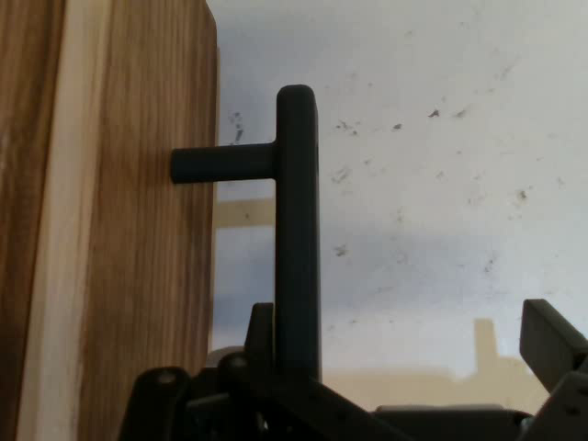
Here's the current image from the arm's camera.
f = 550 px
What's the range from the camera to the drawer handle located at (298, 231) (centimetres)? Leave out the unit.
19.2
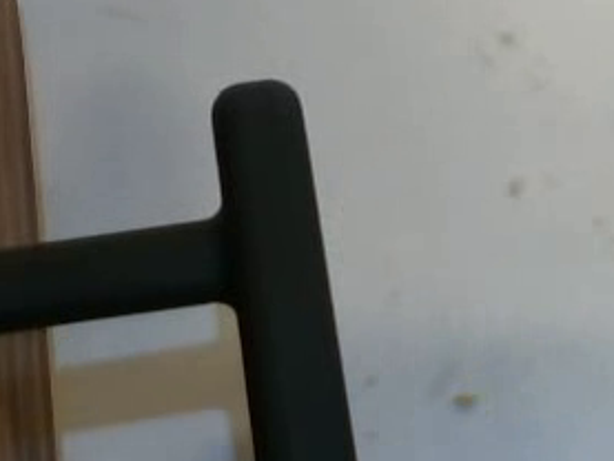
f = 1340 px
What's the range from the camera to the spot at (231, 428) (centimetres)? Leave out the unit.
27.1
